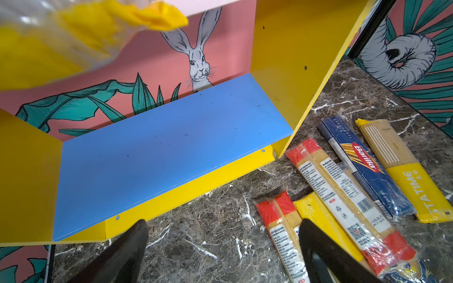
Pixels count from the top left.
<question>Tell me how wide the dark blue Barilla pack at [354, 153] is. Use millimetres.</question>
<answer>74mm</answer>
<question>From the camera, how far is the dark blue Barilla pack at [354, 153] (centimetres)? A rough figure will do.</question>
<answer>42cm</answer>
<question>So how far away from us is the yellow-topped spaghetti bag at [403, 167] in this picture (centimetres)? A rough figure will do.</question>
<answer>41cm</answer>
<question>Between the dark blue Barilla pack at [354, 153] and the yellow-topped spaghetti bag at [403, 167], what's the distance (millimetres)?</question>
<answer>121mm</answer>
